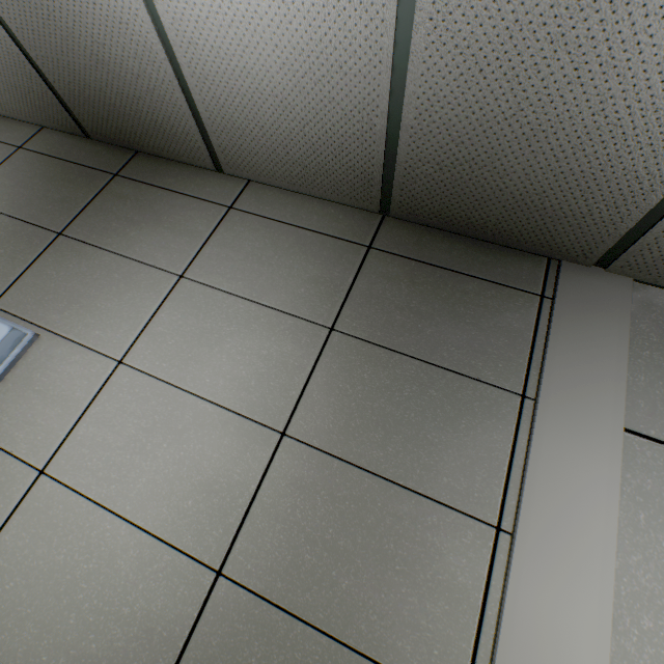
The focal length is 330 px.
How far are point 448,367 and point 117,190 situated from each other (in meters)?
2.09

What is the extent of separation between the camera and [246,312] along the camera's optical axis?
154 cm

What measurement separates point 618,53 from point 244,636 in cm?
200

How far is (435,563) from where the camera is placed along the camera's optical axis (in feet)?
3.57

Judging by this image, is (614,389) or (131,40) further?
(131,40)

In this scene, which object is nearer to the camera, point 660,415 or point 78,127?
point 660,415

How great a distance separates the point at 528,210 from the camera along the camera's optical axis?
1381 mm

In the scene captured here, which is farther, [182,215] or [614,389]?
[182,215]

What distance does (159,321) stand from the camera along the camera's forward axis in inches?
61.1

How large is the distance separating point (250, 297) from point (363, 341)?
58 centimetres

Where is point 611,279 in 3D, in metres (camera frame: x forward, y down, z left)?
(1.47, -0.23, -1.24)

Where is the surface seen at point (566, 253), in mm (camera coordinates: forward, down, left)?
(1488, -351, -1053)

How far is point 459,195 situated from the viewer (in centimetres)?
145

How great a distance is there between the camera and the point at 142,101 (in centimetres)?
170

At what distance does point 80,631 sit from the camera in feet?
3.51

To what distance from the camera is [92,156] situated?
2107 millimetres

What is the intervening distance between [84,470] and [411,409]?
1.29m

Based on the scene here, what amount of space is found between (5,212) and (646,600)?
133 inches

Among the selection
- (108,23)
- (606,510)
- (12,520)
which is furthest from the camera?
(108,23)

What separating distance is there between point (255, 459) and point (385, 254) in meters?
1.09

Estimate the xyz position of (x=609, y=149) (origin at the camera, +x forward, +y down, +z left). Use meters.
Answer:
(1.09, -0.60, -0.91)

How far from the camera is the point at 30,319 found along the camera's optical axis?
1603 millimetres

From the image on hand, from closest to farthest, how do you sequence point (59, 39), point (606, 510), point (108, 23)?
point (606, 510)
point (108, 23)
point (59, 39)
